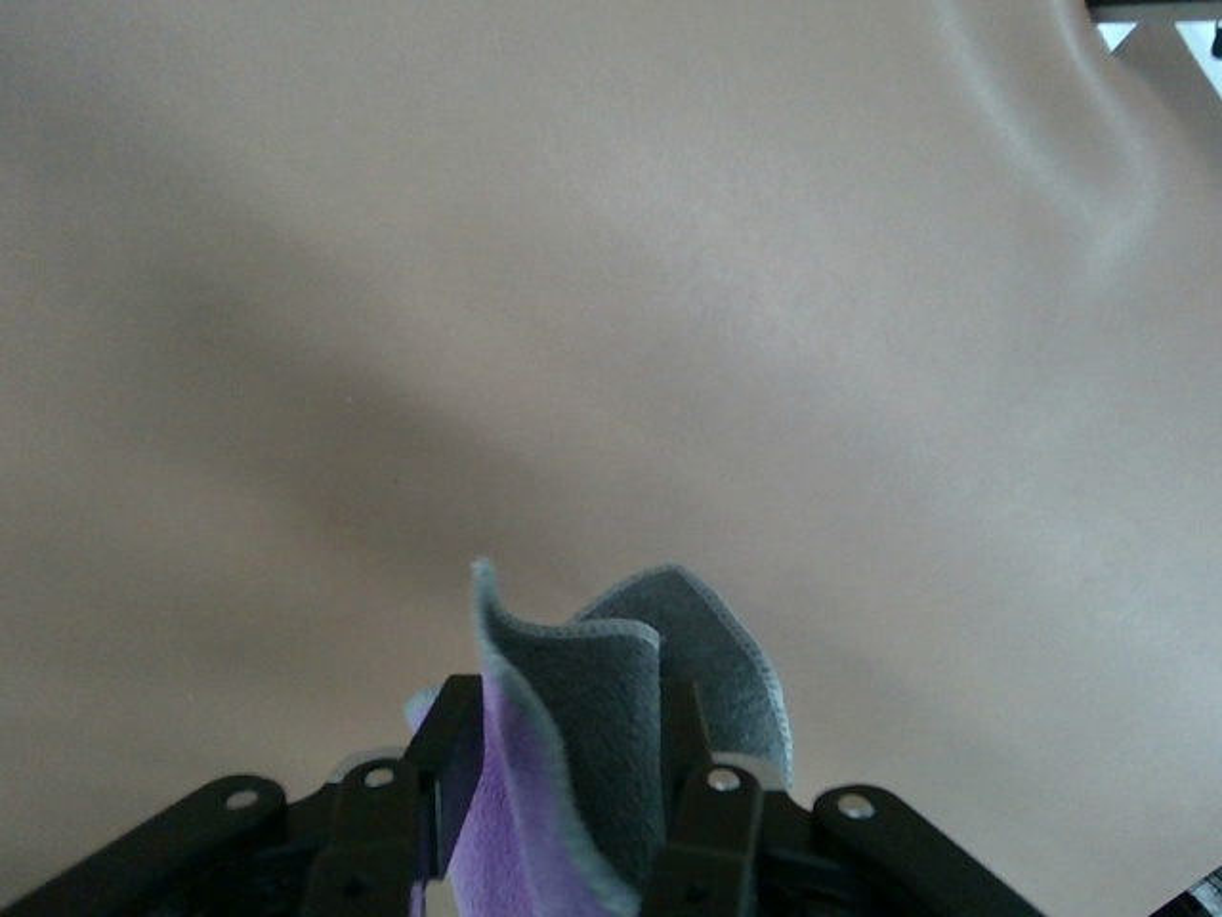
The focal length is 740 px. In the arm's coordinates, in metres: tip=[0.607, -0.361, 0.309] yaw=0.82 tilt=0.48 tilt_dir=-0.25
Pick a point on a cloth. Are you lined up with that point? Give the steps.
Cloth: at (573, 765)
Going straight down, the gripper lands at: (570, 746)
Gap right in the picture ≈ -0.001 m
Gap up in the picture ≈ 0.009 m (measured parallel to the ground, though from here the point appears below the landing spot)
Picture right, in the arm's axes = (cos(yaw), sin(yaw)) = (cos(0.82), sin(0.82)) = (0.682, 0.731)
Picture up, in the arm's axes = (-sin(yaw), cos(yaw)) = (-0.731, 0.682)
Move = gap right × picture right + gap up × picture up = -0.001 × (0.682, 0.731) + 0.009 × (-0.731, 0.682) = (-0.007, 0.005) m
New position = tip + move = (0.607, -0.361) + (-0.007, 0.005) = (0.600, -0.356) m
Distance to move = √((-0.007)² + 0.005²) = 0.009 m
Lined up (within 0.02 m)? 0.009 < 0.02, so yes
